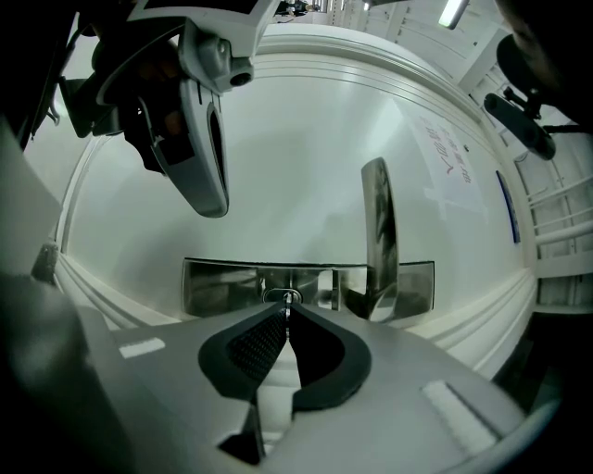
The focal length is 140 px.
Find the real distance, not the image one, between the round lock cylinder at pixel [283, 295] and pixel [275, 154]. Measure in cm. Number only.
18.0
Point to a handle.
[378, 232]
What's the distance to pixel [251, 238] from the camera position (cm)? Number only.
15.5
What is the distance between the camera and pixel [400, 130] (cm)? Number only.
19.7
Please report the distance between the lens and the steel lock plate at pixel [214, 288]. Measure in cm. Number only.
13.7
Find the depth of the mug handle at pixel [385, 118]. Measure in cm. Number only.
not in view
